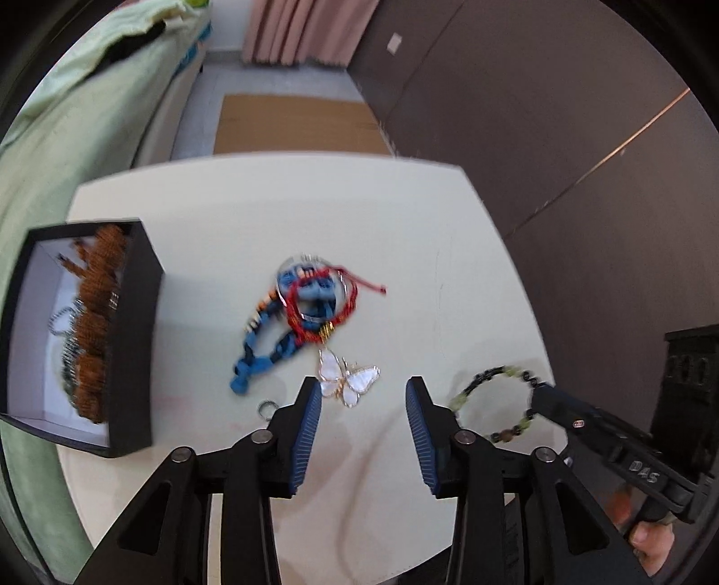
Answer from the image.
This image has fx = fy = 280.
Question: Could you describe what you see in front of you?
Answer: I see a white table with several pieces of jewelry on it, including beaded bracelets, a red braided one, a small ring and a butterfly-shaped piece. On the left is an open black box holding a fuzzy brown item and some other accessories. Behind the table there's a pink curtain, and a bed-like surface with a green cover is on the left.

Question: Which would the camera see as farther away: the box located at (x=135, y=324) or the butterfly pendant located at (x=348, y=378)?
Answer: butterfly pendant

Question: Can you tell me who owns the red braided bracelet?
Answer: I can't tell who owns it just from looking.

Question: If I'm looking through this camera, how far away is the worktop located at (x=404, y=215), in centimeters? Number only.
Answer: 24.1

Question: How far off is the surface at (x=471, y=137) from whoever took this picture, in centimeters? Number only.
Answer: 63.7

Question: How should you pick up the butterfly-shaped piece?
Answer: Gently, by its edges, without bending the wings.

